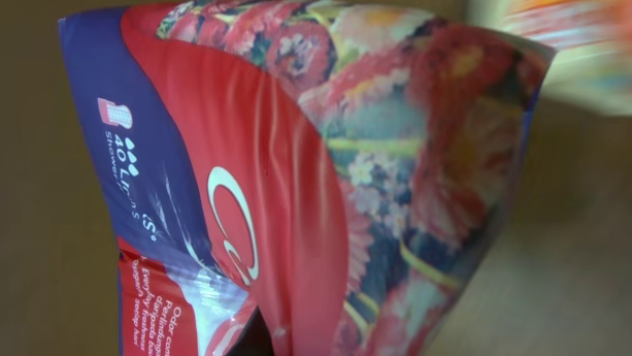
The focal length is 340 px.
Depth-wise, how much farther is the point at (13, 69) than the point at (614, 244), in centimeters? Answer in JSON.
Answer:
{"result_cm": 6.3}
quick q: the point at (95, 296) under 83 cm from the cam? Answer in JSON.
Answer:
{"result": true}
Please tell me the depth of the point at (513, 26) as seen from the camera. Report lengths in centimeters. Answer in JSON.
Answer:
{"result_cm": 18.7}
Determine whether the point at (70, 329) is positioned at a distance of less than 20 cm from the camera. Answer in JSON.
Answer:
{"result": false}
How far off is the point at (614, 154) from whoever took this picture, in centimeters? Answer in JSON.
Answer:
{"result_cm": 19.1}
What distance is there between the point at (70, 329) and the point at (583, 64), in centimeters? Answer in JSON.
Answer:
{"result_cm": 53.1}
